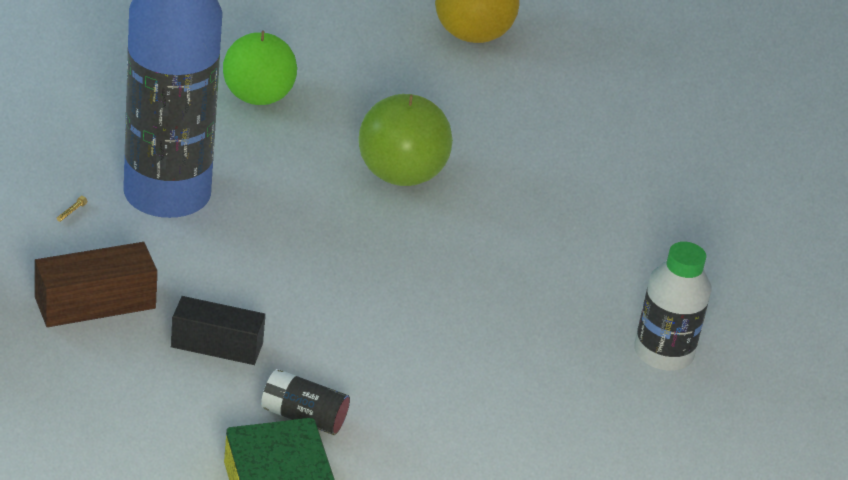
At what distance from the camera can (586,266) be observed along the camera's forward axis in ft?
6.205

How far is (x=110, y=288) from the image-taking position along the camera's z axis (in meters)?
1.755

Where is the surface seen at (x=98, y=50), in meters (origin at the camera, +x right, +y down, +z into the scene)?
(-0.305, -0.178, 2.058)

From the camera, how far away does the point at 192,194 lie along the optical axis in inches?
73.74

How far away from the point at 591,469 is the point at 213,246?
386mm

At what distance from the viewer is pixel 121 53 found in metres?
2.058

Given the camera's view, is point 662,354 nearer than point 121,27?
Yes

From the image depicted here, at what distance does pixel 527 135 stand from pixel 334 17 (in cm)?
24.8

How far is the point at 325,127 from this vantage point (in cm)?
200.4

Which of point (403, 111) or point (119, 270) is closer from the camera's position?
point (119, 270)

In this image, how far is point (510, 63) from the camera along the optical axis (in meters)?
2.117

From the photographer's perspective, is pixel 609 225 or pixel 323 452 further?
pixel 609 225

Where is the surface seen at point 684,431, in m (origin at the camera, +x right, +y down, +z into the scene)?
(0.207, 0.152, 1.745)

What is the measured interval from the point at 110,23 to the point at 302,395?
22.16 inches

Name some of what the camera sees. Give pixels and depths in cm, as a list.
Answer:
- bottle [674, 309]: 175.8 cm
- battery [305, 401]: 168.2 cm

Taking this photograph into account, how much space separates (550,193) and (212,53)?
13.85 inches

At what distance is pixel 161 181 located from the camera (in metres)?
1.854

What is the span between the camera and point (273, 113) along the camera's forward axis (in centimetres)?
201.2
